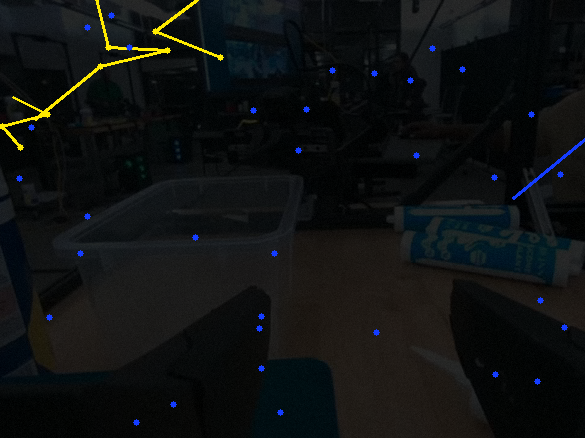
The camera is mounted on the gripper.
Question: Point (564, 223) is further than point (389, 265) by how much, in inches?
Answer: My estimate is 5.0 in.

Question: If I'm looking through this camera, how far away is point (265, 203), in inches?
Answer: 20.8 in, roughly.

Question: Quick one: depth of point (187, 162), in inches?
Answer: Maybe 228.2 in.

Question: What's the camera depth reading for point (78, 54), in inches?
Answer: 190.5 in, roughly.

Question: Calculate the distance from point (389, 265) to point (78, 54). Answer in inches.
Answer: Roughly 213.0 in.

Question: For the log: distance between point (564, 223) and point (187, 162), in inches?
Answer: Just about 217.7 in.

